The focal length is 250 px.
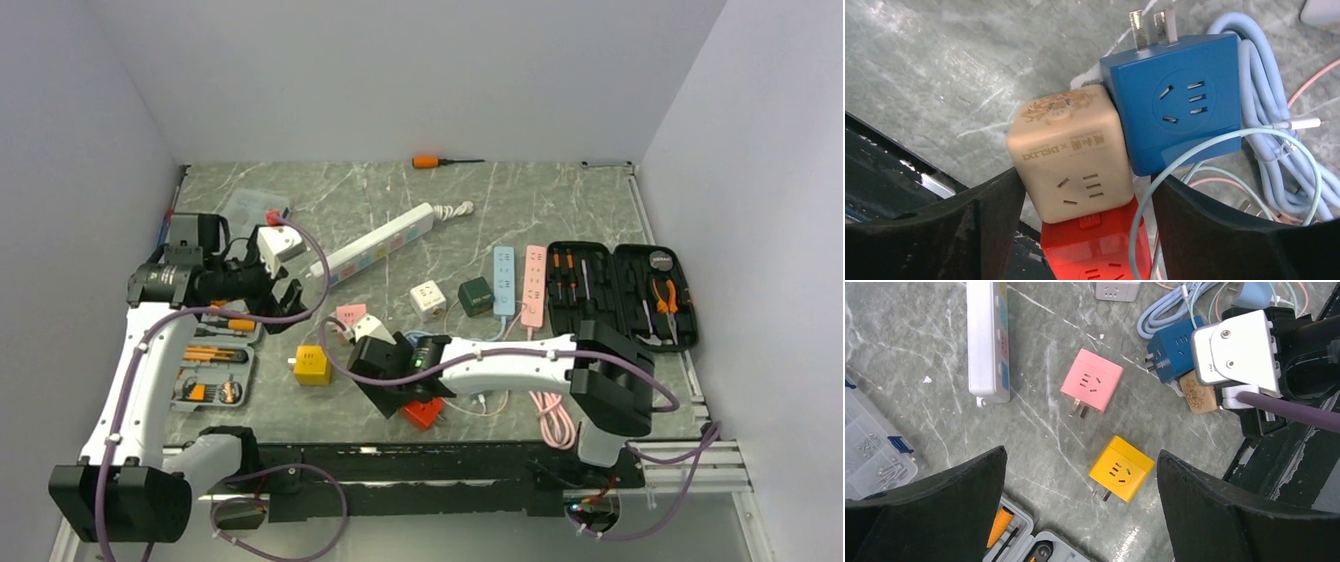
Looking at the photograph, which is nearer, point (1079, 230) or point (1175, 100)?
point (1175, 100)

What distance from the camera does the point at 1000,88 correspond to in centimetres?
16.7

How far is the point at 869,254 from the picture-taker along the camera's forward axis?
0.051 m

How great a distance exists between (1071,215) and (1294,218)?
8.50 inches

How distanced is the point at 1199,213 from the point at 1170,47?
7.8 centimetres

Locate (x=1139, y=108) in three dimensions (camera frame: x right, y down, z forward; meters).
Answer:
(0.019, -0.014, 0.116)

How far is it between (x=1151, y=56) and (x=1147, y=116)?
27mm

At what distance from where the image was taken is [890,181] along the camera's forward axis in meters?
0.183

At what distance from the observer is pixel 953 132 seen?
175 millimetres

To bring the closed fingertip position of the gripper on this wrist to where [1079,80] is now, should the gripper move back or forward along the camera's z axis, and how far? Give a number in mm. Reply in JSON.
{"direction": "forward", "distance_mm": 20}

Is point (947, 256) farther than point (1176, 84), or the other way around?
point (1176, 84)

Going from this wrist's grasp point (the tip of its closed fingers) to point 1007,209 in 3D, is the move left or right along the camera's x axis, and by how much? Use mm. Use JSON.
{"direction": "left", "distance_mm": 36}

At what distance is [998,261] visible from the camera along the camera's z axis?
0.109 m

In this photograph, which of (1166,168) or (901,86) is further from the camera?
(901,86)

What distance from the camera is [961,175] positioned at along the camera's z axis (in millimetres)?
187

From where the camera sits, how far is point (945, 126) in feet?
0.568

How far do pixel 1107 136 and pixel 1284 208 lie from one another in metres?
0.186

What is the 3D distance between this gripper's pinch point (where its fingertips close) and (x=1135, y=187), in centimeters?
6.9

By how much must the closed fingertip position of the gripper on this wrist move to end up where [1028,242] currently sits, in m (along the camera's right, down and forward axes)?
(-0.052, 0.069, 0.065)

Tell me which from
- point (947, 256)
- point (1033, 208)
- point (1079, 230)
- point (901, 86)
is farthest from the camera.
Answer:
point (1033, 208)

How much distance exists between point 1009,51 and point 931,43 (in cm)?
4.7

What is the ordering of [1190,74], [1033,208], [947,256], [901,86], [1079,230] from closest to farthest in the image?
[947,256]
[1190,74]
[1079,230]
[901,86]
[1033,208]

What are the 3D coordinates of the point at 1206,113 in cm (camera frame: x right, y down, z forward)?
(5.2, -1.2, 12.0)

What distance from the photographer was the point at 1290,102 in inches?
7.33

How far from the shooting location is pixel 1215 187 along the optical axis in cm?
21.0

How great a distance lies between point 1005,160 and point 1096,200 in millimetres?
87

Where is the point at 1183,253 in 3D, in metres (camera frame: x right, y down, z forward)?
(0.031, 0.042, 0.091)
